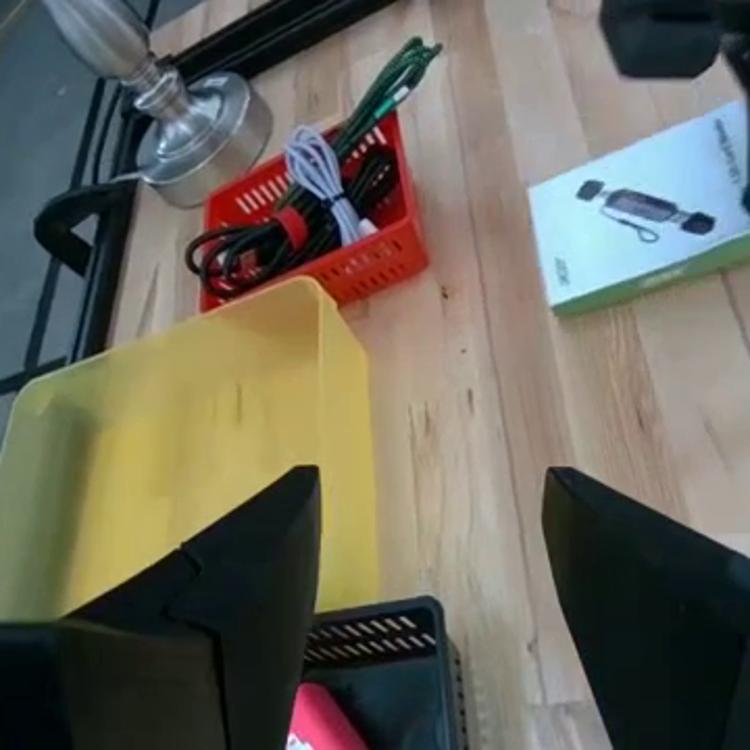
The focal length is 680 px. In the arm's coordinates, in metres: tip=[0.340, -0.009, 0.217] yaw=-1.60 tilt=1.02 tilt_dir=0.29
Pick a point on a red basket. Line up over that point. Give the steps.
Red basket: at (382, 259)
Going straight down, the gripper lands at: (648, 697)
Gap right in the image ≈ -0.095 m
Gap up in the image ≈ 0.244 m
Image right, in the arm's axes = (cos(yaw), sin(yaw)) = (cos(-1.60), sin(-1.60)) = (-0.029, -1.000)
Image up, in the arm's axes = (-sin(yaw), cos(yaw)) = (1.000, -0.029)
Move = gap right × image right + gap up × image up = -0.095 × (-0.029, -1.000) + 0.244 × (1.000, -0.029) = (0.247, 0.088) m
New position = tip + move = (0.340, -0.009) + (0.247, 0.088) = (0.587, 0.079) m
Distance to move = √(0.247² + 0.088²) = 0.262 m
Lined up to begin with (within 0.02 m)? 0.262 ≥ 0.02, so no
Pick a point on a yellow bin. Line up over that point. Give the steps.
Yellow bin: at (155, 434)
Going straight down, the gripper lands at: (648, 697)
Gap right in the image ≈ -0.297 m
Gap up in the image ≈ 0.193 m
Image right, in the arm's axes = (cos(yaw), sin(yaw)) = (cos(-1.60), sin(-1.60)) = (-0.029, -1.000)
Image up, in the arm's axes = (-sin(yaw), cos(yaw)) = (1.000, -0.029)
Move = gap right × image right + gap up × image up = -0.297 × (-0.029, -1.000) + 0.193 × (1.000, -0.029) = (0.202, 0.291) m
New position = tip + move = (0.340, -0.009) + (0.202, 0.291) = (0.542, 0.282) m
Distance to move = √(0.202² + 0.291²) = 0.354 m
Lined up to begin with (within 0.02 m)? 0.354 ≥ 0.02, so no
